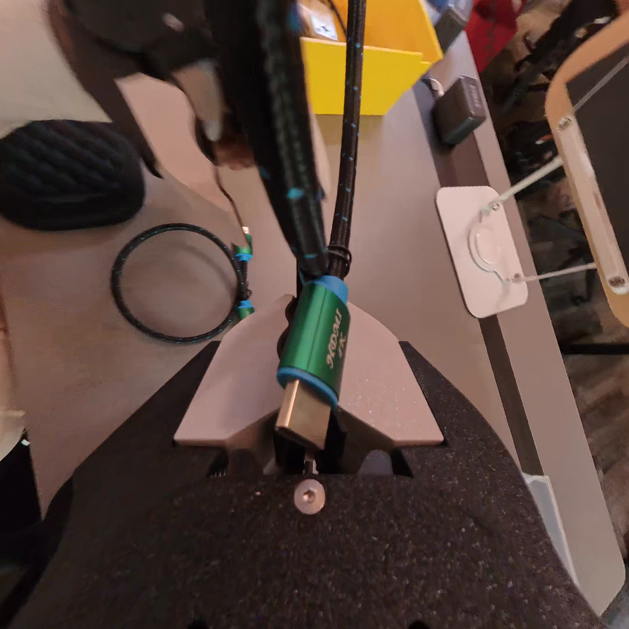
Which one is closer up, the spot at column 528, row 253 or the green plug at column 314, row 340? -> That would be the green plug at column 314, row 340.
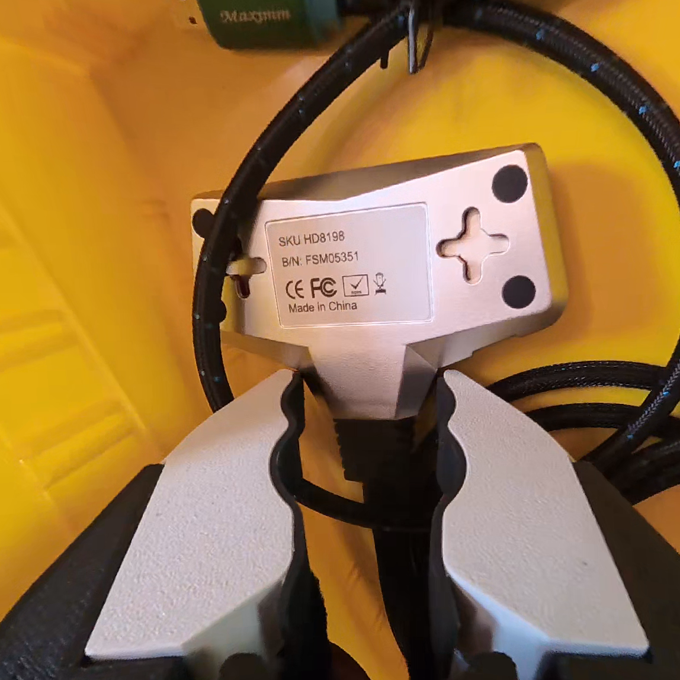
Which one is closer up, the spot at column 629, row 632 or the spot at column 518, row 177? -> That would be the spot at column 629, row 632.
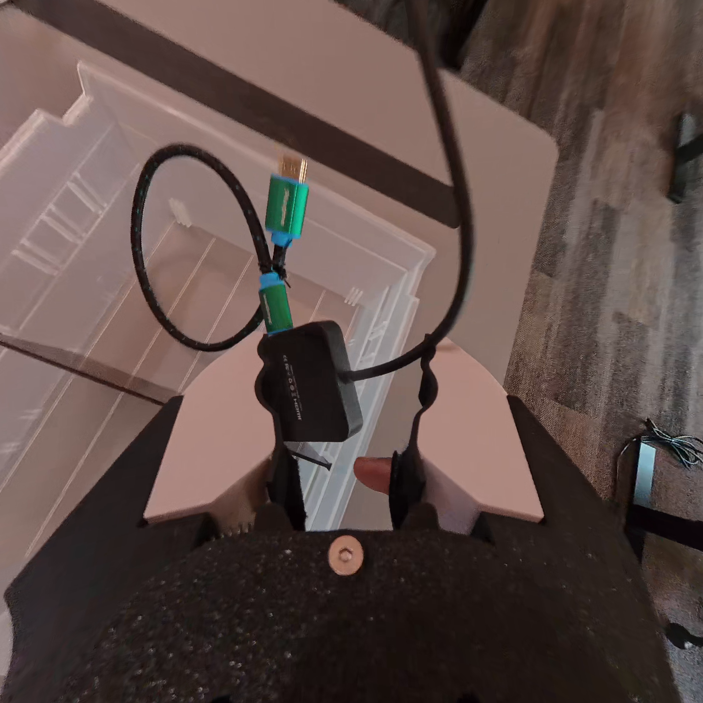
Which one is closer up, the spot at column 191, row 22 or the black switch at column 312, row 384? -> That would be the black switch at column 312, row 384.
